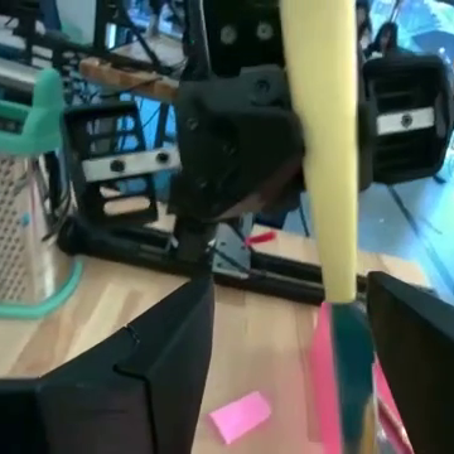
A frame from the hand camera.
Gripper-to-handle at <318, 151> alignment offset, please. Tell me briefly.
Shift 1 cm to the right and 3 cm up.
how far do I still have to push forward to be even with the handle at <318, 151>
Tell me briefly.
Looks like 2 cm.
